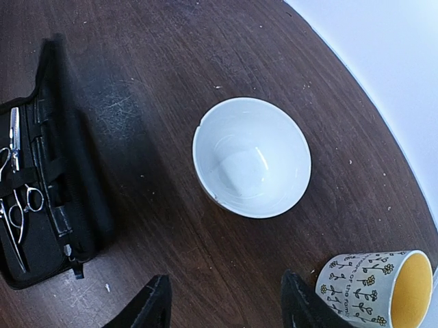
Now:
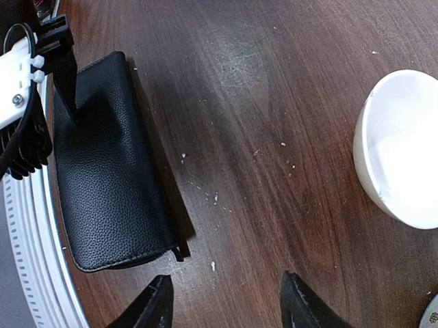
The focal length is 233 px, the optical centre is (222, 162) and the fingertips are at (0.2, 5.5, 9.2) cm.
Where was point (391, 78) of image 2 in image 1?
[217, 108]
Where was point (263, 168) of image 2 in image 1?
[129, 198]
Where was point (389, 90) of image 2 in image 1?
[218, 117]
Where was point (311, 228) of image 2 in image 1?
[179, 240]
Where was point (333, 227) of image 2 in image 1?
[198, 235]
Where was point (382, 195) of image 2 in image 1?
[219, 198]
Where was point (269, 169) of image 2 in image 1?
[134, 198]
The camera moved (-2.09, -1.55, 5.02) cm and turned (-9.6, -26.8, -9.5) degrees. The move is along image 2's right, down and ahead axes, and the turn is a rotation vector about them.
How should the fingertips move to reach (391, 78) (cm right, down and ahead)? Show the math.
In image 1: (217, 108)
Lens distortion: too large to triangulate
Depth ≈ 12.9 cm
Right of the camera ≈ 12.1 cm
Down from the camera ≈ -6.0 cm
From the fingertips = (right, down, depth) − fingertips = (12.1, -6.0, 12.9) − (0.2, 5.5, 9.2) = (11.9, -11.5, 3.7) cm
If I closed now, would that point be between the fingertips? no
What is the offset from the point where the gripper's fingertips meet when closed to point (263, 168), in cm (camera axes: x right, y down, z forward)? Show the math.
In image 1: (129, 198)
Lens distortion: too large to triangulate
Depth ≈ 19.9 cm
Right of the camera = (x − centre x) × depth ÷ focal length = (263 − 222) × 19.9 ÷ 233 = 3.5 cm
Down from the camera = (y − centre y) × depth ÷ focal length = (168 − 162) × 19.9 ÷ 233 = 0.5 cm
From the fingertips = (right, down, depth) − fingertips = (3.5, 0.5, 19.9) − (0.2, 5.5, 9.2) = (3.3, -5.0, 10.7) cm
If I closed now, would that point be between the fingertips? no
